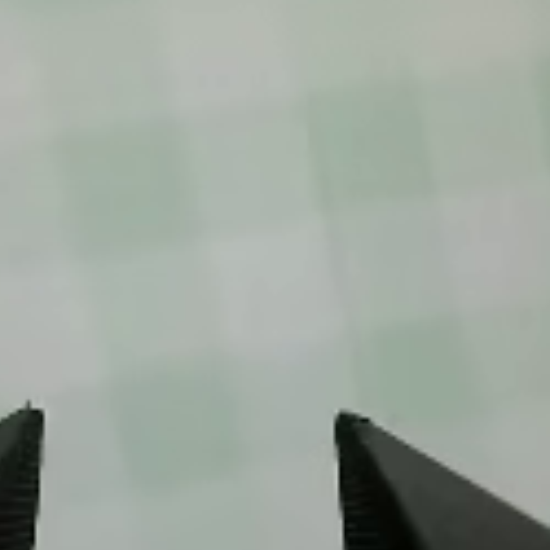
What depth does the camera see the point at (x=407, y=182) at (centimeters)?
~34.0 centimeters

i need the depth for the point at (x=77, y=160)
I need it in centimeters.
~32.1 centimeters

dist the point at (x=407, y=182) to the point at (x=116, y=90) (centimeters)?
~9.6 centimeters

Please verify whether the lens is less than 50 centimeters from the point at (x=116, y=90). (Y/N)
Y

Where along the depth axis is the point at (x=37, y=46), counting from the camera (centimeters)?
~31.6 centimeters

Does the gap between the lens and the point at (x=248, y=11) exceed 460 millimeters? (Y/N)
N

